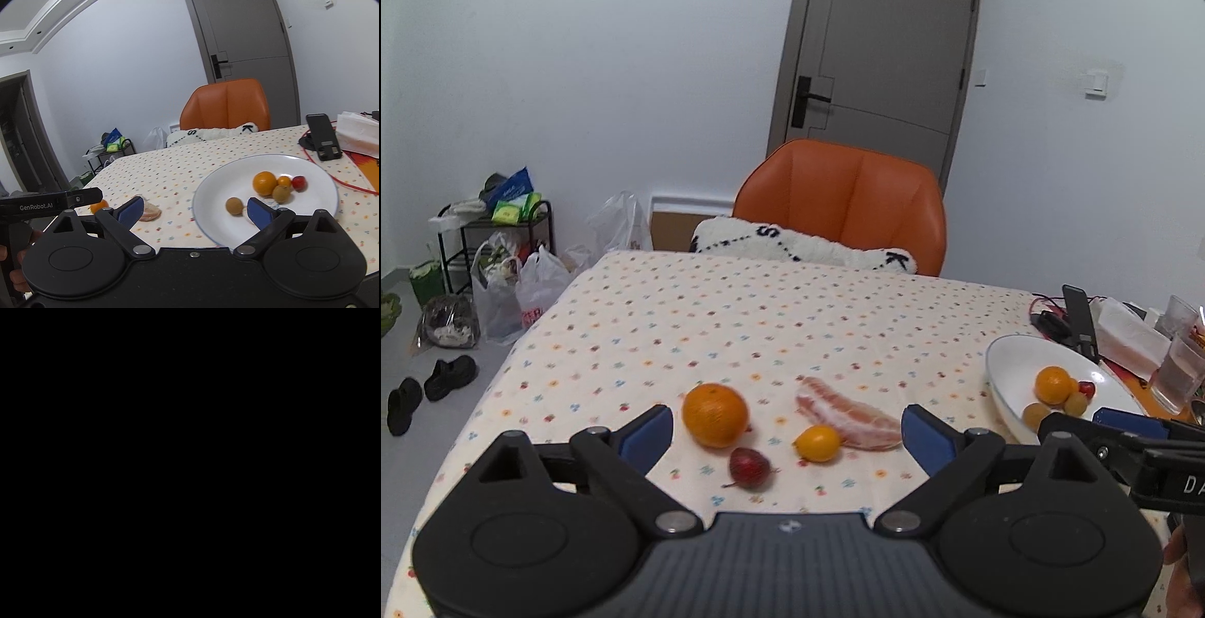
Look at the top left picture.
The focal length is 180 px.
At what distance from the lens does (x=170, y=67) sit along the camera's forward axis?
156.5 cm

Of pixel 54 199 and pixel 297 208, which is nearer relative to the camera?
pixel 54 199

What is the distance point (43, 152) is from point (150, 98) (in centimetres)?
199.5

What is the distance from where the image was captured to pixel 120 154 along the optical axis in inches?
72.94

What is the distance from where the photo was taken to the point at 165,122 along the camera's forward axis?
182.7 cm

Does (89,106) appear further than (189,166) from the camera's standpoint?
Yes

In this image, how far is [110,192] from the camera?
0.41 m

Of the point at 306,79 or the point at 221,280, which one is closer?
the point at 221,280

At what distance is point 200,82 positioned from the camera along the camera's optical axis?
1.60 meters

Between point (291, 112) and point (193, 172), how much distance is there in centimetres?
160.4

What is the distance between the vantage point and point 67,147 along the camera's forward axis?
2186 millimetres

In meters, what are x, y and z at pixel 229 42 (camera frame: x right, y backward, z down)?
(0.316, -1.371, -1.059)

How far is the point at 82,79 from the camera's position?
1704 mm

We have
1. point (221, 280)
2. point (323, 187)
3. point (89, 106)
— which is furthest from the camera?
point (89, 106)

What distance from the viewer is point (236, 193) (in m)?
0.28

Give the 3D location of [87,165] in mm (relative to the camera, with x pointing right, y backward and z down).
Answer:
(-1385, -1988, 115)

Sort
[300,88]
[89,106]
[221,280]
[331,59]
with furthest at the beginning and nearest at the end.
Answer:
[89,106]
[300,88]
[331,59]
[221,280]

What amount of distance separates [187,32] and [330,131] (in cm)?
160.4

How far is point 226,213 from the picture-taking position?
25.1 cm

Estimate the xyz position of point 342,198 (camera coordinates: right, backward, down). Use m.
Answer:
(0.227, -0.196, 0.064)

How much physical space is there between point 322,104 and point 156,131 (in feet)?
4.82

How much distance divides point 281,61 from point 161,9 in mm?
1290
